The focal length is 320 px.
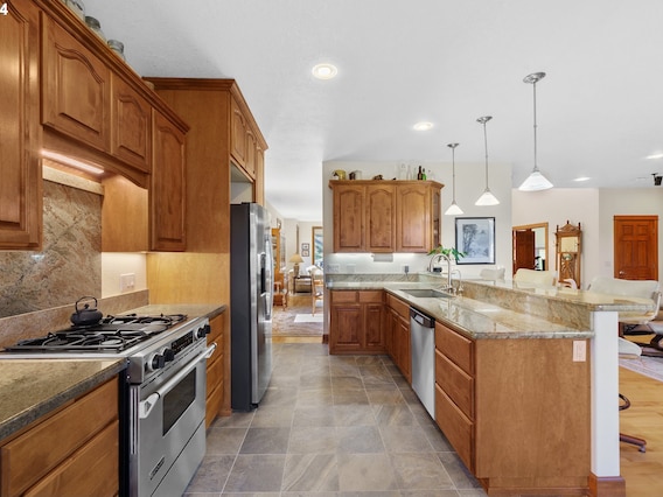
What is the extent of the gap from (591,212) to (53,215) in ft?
29.6

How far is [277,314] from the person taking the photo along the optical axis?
6.70m

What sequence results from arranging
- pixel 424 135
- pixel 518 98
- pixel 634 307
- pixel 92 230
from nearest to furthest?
1. pixel 634 307
2. pixel 92 230
3. pixel 518 98
4. pixel 424 135

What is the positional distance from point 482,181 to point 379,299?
8.33 ft

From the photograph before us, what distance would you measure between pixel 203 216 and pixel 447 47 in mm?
2149

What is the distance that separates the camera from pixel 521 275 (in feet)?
13.0

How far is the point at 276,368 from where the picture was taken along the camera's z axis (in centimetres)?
365

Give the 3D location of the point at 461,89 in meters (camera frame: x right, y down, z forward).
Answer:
(1.10, -1.35, 2.73)

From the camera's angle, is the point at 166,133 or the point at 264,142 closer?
the point at 166,133

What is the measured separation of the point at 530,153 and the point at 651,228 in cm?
482

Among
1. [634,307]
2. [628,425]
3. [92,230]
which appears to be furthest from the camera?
[628,425]

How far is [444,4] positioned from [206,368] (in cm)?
262

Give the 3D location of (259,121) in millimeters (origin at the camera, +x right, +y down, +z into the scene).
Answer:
(-759, -1338, 3372)

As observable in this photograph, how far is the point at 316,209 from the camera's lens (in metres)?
9.93

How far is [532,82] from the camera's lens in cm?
260

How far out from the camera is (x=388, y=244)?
14.8ft

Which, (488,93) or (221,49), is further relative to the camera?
(488,93)

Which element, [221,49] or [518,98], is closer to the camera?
[221,49]

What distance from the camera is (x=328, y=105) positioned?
3.00 metres

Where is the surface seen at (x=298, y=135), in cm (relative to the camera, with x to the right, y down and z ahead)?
(-39, -133, 376)

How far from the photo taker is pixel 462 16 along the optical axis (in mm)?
1881

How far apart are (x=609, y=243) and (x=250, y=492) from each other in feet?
27.2

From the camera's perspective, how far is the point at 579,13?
1.86m
